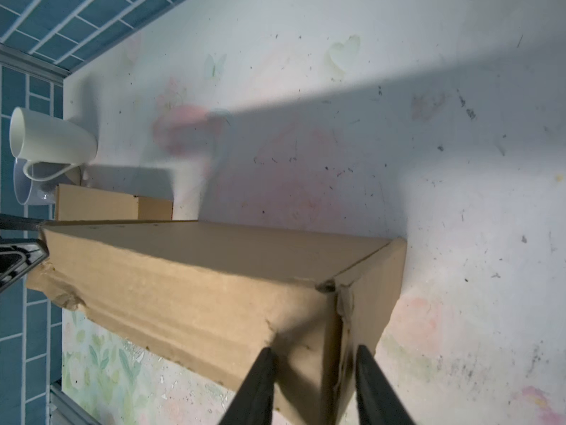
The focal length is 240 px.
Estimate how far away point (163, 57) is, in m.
0.397
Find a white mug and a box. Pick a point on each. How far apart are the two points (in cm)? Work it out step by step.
White mug: at (46, 138), depth ≈ 42.9 cm
Box: at (207, 292), depth ≈ 10.5 cm
Difference across the image ≈ 45.9 cm
Depth difference = 42.9 − 10.5 = 32.4 cm
Straight-line distance = √(difference across the image² + depth difference²) = √(45.9² + 32.4²) = 56.2 cm
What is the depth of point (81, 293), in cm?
18.4
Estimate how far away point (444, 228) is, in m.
0.209
